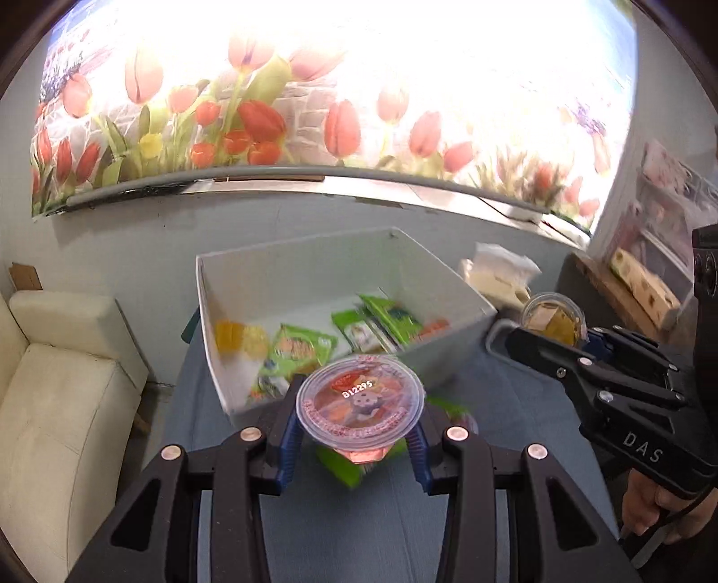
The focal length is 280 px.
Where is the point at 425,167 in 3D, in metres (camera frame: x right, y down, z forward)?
(0.127, -0.256, 0.440)

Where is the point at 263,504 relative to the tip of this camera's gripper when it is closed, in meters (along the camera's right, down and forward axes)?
(-0.084, 0.146, 0.070)

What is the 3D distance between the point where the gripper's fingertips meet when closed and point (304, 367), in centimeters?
18.9

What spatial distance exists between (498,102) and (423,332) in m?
0.450

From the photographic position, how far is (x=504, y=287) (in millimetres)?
399

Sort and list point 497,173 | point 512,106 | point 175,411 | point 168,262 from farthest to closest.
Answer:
point 168,262
point 497,173
point 512,106
point 175,411

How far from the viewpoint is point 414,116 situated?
37.0 centimetres

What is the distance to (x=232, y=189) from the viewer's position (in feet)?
1.436

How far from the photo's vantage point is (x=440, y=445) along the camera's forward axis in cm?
7.5

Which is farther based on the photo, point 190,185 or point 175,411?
point 190,185

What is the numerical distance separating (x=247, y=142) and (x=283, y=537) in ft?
1.680

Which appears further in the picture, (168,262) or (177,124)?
(168,262)

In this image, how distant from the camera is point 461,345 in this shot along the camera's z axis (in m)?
0.286

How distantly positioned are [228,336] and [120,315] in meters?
0.539

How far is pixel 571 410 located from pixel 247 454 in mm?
468

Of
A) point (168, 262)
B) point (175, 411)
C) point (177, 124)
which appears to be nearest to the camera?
point (175, 411)

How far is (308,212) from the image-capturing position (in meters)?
0.482

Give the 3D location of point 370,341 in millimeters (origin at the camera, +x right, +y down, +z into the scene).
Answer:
(20, 41, 355)

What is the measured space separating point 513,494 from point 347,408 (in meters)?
0.065

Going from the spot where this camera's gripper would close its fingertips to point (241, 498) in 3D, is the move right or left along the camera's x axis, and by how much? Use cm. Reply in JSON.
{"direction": "left", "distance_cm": 2.8}

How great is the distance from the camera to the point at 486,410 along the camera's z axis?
0.315 meters

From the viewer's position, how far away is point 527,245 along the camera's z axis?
56.5 cm

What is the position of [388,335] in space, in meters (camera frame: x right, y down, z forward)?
(0.044, 0.034, 0.361)

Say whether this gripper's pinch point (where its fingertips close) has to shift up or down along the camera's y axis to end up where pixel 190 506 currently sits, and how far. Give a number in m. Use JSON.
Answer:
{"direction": "down", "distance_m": 0.023}

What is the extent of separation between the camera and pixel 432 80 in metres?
0.323

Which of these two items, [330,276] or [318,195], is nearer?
[330,276]

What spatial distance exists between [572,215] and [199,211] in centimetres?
90.2
